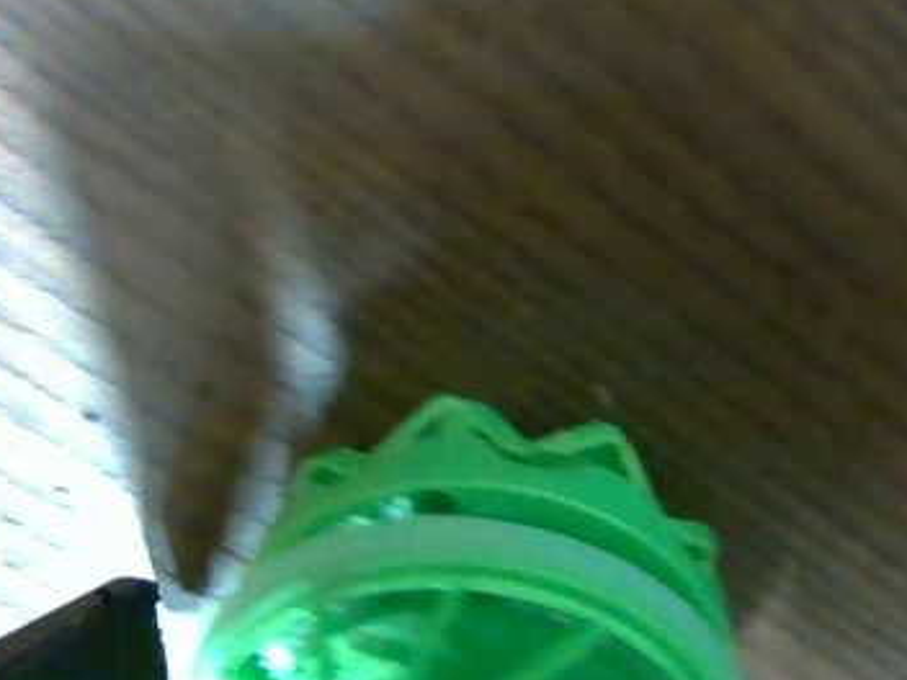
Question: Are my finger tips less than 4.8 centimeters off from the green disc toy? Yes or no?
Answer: Yes

